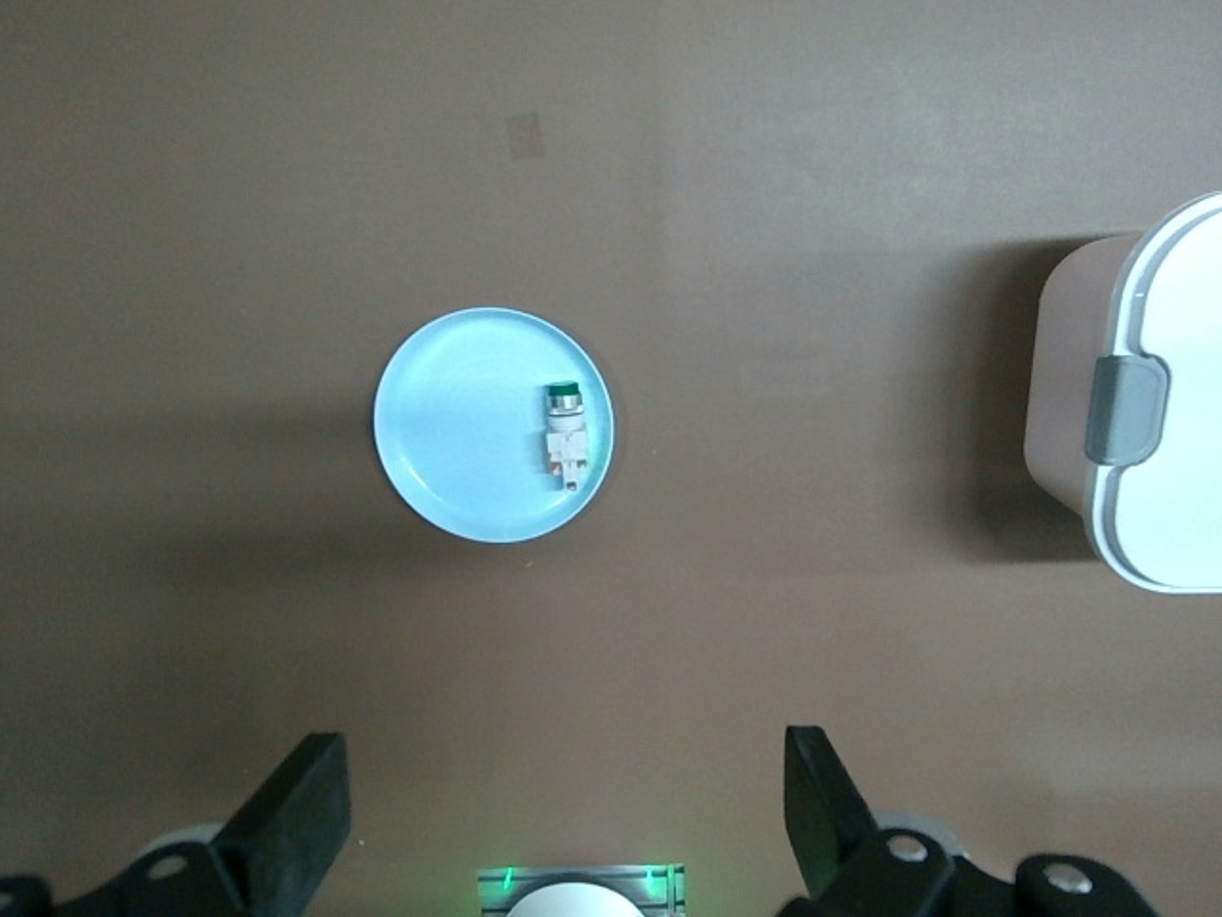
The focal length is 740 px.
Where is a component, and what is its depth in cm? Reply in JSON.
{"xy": [564, 436], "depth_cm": 55.2}
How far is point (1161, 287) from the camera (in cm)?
40.8
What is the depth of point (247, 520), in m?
0.609
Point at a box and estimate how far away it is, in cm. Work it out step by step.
Location: (1148, 411)
Opposite edges: (1123, 237), (1123, 575)
Size in pixels = 575 - 237 = 338 px
Real size ~ 20.6 cm
Depth = focal length * real size / size in pixels = 740 * 20.6 / 338 = 45.1 cm
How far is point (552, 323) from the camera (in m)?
0.565
